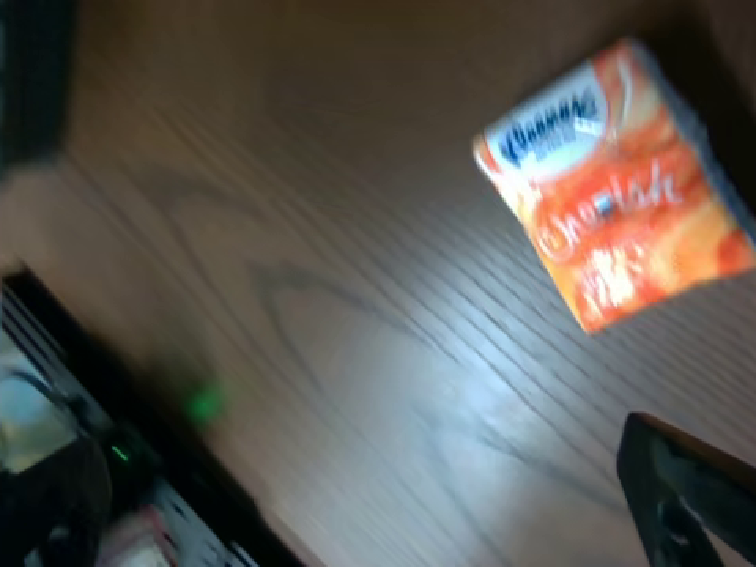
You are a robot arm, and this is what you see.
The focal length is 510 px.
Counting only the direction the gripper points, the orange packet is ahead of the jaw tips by 7.5 centimetres.
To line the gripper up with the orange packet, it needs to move 7.1 centimetres right.
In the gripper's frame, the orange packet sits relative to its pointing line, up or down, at 4.1 centimetres up.
